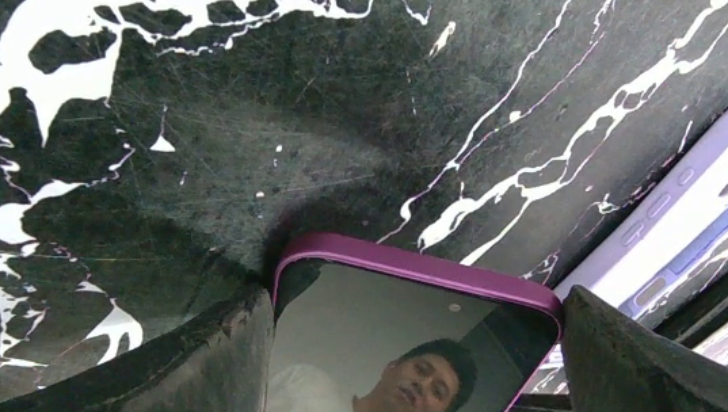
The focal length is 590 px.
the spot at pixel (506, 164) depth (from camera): 15.9 cm
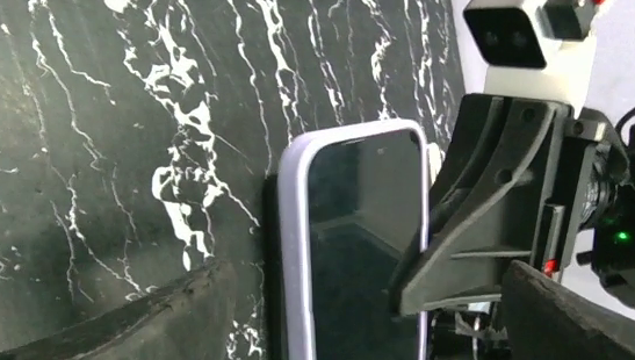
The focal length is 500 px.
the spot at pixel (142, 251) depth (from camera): 30.4 cm
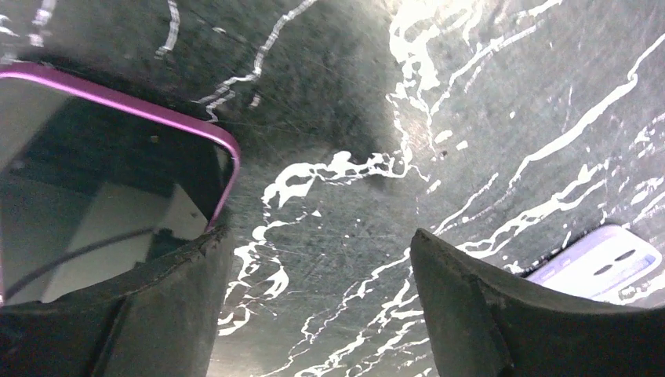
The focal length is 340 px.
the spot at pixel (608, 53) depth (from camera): 12.6 cm
